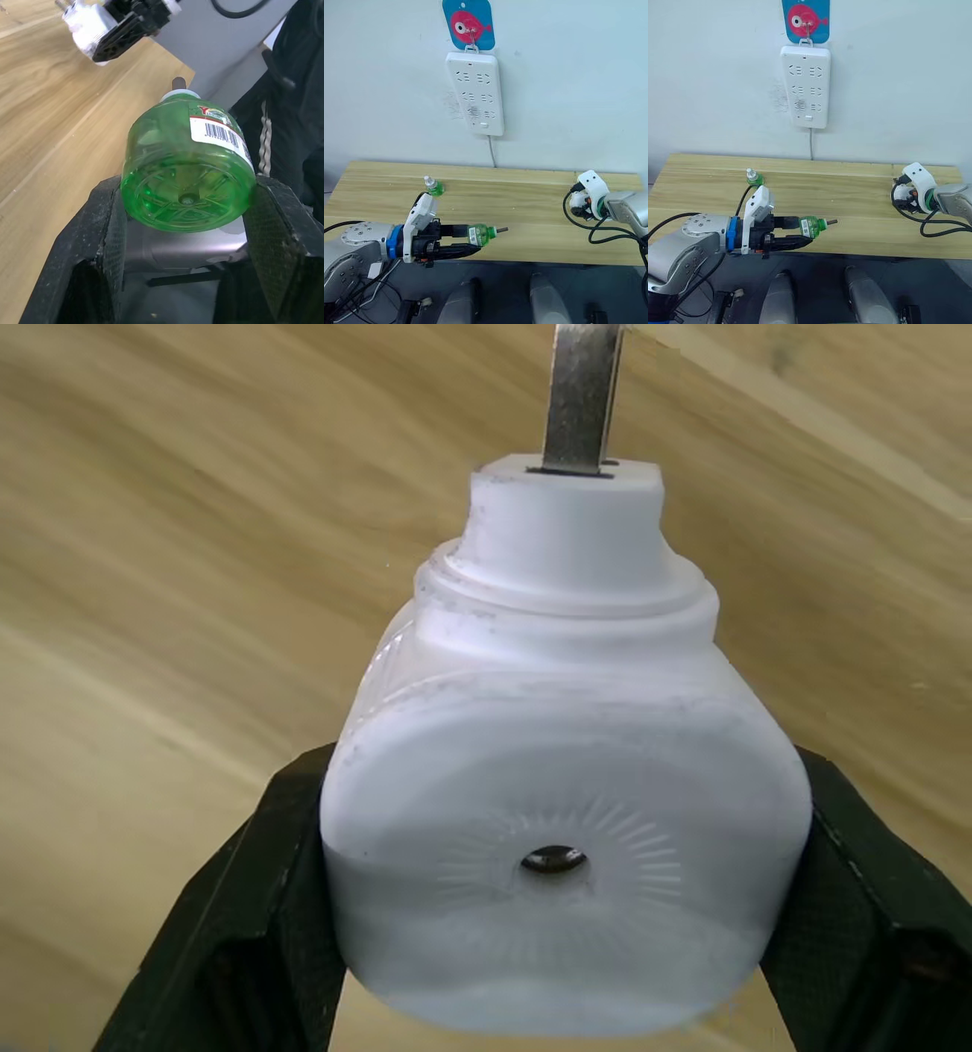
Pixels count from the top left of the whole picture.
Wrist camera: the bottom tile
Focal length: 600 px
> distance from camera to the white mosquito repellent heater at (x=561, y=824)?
0.066 m
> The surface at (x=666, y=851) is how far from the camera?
0.067 m
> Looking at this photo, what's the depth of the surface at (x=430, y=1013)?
0.078 m
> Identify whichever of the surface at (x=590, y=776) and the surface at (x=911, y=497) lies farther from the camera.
the surface at (x=911, y=497)
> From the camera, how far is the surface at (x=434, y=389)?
0.134 m
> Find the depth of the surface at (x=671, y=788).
0.063 m
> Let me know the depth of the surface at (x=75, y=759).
0.147 m
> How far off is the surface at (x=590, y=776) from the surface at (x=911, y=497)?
0.125 m
